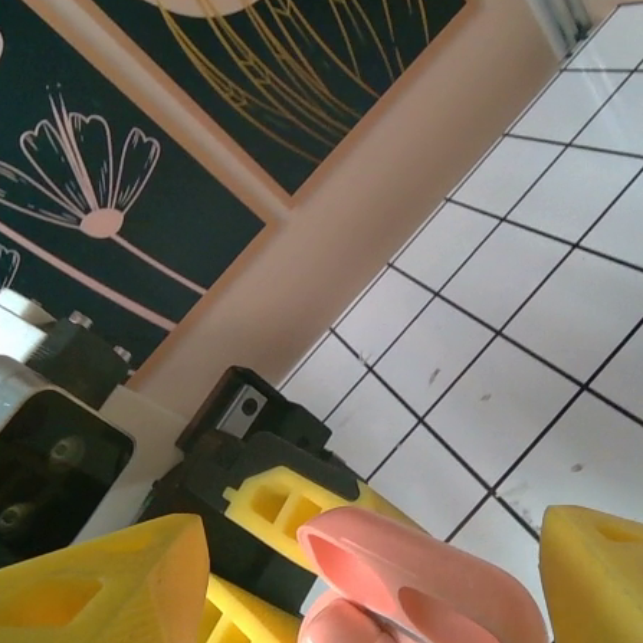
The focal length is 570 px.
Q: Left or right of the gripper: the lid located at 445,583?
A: Easy: right.
